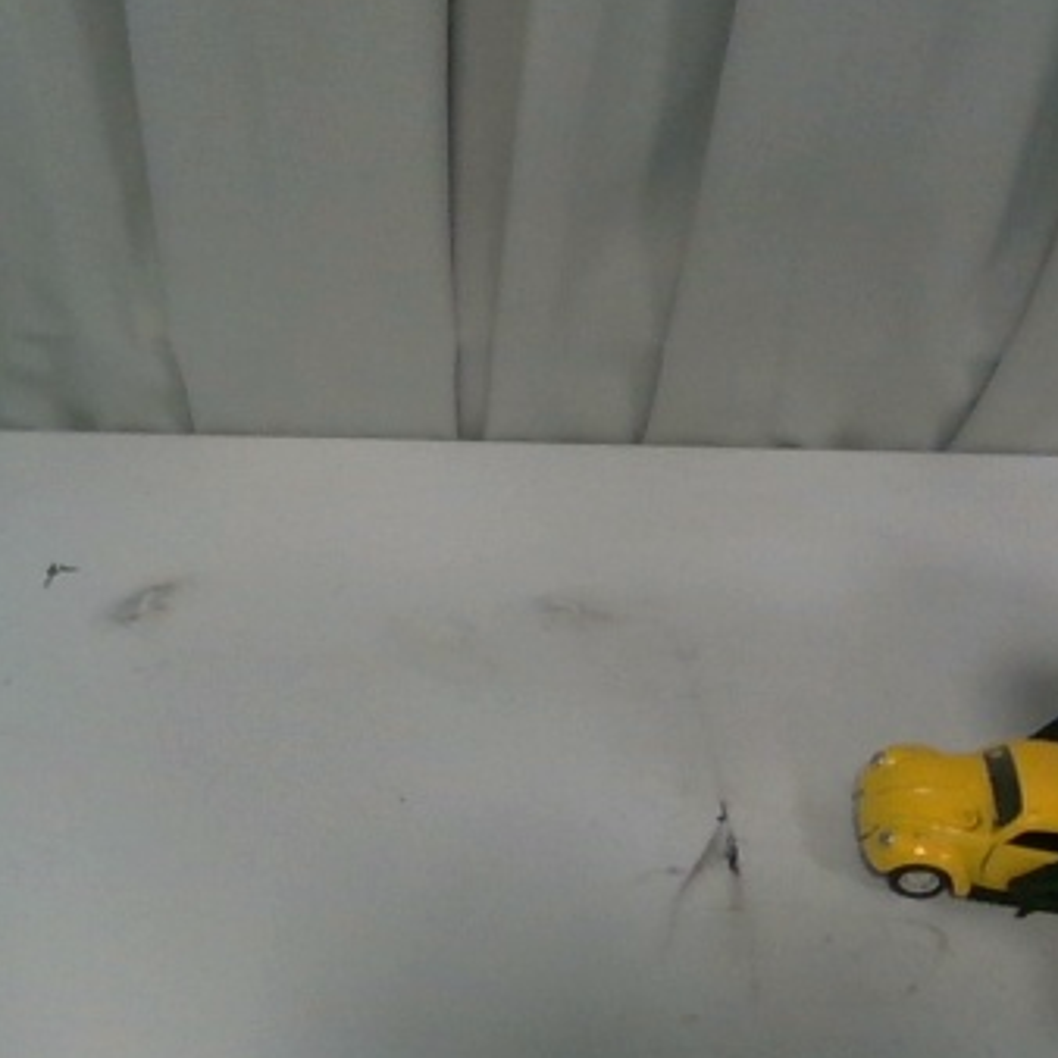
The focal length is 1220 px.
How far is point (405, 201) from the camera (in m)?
0.504
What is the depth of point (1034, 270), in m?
0.516
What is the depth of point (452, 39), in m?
0.472
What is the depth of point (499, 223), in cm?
51.6
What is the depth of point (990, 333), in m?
0.545
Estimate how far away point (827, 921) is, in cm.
38.2
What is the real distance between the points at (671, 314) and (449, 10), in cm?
16.0
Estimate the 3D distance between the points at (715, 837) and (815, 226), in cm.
24.6
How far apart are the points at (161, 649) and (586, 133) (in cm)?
26.4
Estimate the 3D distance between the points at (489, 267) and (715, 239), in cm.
9.6
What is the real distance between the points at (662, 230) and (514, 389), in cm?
9.9
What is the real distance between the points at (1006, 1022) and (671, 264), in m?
0.312
